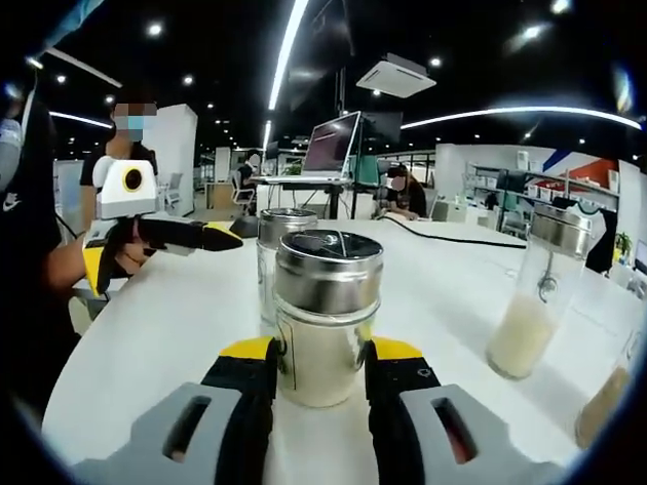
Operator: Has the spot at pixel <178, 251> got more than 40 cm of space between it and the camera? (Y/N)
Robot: N
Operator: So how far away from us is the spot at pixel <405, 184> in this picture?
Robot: The camera is 214.3 cm from the spot at pixel <405, 184>.
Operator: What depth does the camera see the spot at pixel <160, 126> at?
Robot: 300.4 cm, roughly.
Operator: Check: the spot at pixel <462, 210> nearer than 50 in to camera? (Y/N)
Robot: N
